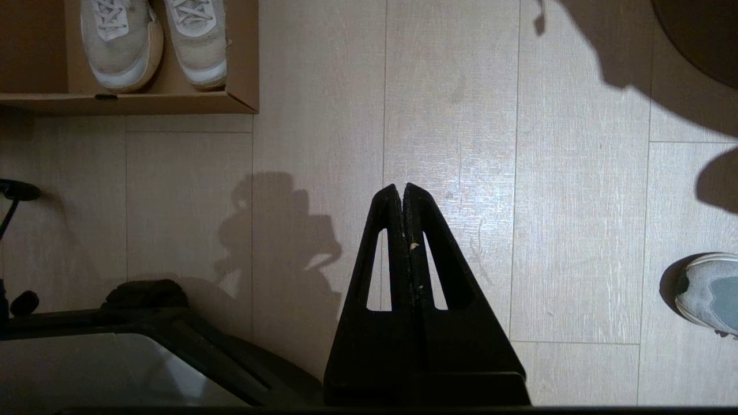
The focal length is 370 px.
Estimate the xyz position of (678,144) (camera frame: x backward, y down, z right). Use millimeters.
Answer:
(-558, -99, 468)

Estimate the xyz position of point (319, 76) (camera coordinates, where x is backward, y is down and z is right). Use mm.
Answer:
(-571, -204, -78)

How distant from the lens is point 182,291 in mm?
579

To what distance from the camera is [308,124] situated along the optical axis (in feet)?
1.891

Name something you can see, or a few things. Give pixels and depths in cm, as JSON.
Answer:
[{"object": "shoebox", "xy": [172, 104], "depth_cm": 50.2}, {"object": "grey sneaker", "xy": [708, 294], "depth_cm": 51.3}]

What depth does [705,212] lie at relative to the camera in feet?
1.845

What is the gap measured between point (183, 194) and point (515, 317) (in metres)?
0.562

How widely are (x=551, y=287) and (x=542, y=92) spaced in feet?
0.985

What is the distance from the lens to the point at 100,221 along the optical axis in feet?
1.964

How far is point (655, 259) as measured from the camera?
570 mm

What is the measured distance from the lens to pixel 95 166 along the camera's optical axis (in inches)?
23.36

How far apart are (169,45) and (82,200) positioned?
0.287 metres

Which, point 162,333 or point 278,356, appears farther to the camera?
point 278,356

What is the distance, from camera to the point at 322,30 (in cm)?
56.6

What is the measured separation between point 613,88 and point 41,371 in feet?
2.586

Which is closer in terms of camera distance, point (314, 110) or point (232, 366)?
point (232, 366)

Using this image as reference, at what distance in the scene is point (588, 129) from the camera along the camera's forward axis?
0.561 m
